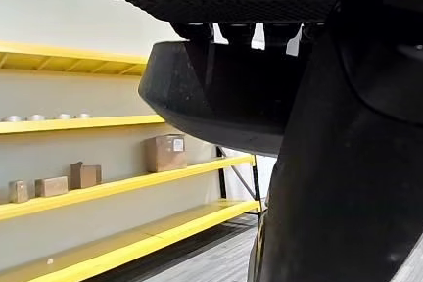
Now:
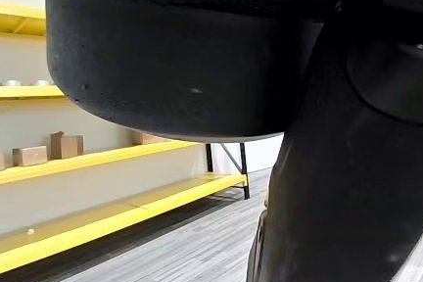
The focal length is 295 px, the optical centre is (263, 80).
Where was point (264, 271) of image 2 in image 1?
on the gripper
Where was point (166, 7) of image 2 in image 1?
moved
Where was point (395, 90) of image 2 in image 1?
on the gripper
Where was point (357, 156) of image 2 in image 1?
on the gripper
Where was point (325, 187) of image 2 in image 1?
on the gripper
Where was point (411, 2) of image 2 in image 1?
on the gripper
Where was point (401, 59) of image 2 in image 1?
on the gripper
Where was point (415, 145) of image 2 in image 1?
on the gripper
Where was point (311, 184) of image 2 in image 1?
on the gripper
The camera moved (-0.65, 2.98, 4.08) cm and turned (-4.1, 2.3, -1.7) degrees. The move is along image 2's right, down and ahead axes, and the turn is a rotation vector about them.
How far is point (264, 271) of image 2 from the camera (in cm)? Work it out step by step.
Same point in image 1: it moves with the camera, so can't triangulate
Estimated depth ≈ 9.9 cm
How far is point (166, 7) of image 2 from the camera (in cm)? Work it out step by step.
Same point in image 1: it moved, so can't triangulate
Estimated depth ≈ 7.7 cm
